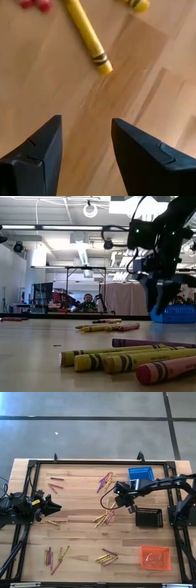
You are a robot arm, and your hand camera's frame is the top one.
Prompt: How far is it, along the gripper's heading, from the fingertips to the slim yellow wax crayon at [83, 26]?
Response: about 3.6 cm

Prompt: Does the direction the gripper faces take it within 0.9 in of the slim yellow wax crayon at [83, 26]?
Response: no

